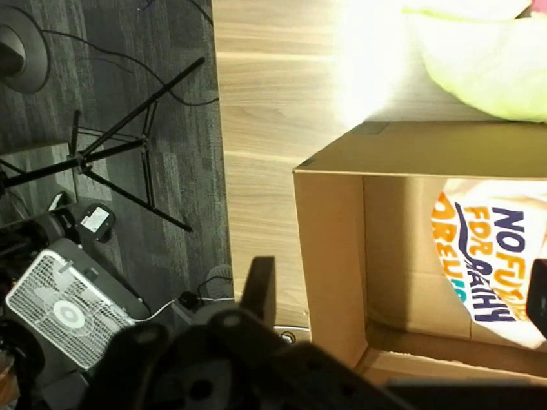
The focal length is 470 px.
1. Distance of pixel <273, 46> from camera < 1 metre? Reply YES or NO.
YES.
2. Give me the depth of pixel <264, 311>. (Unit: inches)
Around 5.0 inches.
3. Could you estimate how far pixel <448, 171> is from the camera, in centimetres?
Around 42.0 centimetres.
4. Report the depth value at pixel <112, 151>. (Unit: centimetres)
Around 164.8 centimetres.
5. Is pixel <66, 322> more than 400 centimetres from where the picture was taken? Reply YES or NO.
NO.
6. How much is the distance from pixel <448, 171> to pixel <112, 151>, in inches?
Around 55.9 inches.
